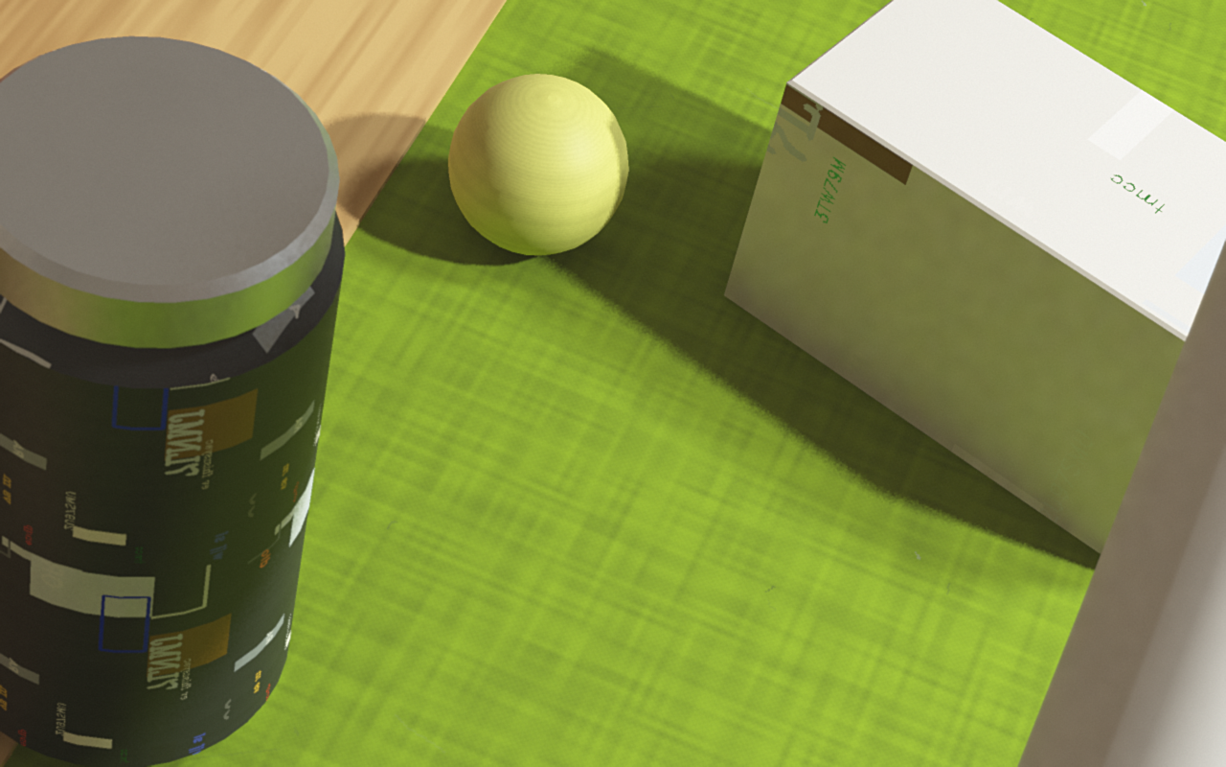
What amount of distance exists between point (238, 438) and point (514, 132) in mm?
177

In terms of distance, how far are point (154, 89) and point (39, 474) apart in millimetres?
69

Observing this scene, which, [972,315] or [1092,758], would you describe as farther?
[972,315]

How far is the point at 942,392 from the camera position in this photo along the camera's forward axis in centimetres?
63.8

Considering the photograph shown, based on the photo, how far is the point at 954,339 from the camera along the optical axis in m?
0.627

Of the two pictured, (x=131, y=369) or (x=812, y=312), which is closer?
(x=131, y=369)

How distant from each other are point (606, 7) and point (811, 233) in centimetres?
12.5

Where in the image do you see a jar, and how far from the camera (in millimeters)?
(156, 391), 460 millimeters

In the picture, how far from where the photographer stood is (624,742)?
0.577 meters

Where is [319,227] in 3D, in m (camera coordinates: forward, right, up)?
(0.465, -0.049, 0.026)

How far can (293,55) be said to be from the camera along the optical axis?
0.697 m

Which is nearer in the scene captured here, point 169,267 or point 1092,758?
point 1092,758

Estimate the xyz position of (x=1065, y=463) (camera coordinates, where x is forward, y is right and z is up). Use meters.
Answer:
(0.625, 0.102, -0.018)

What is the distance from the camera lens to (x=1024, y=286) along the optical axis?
0.604m

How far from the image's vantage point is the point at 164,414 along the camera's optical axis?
465 millimetres

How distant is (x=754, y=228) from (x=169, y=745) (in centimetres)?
19.4

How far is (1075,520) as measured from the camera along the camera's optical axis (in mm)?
633

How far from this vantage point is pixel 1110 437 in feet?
2.009
